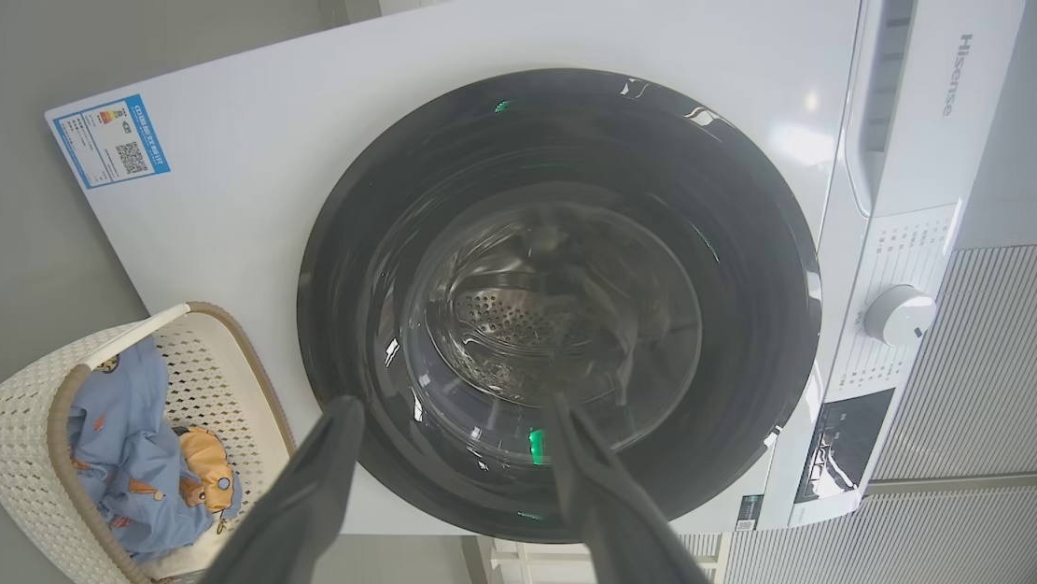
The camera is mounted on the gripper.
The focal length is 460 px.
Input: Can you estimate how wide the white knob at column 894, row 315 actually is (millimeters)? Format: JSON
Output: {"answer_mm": 55}
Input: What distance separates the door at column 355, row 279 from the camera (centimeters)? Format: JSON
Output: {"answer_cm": 40.1}
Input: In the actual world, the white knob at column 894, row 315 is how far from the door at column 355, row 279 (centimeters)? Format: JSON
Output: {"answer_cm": 48.2}
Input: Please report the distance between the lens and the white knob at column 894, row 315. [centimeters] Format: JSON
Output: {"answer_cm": 40.3}
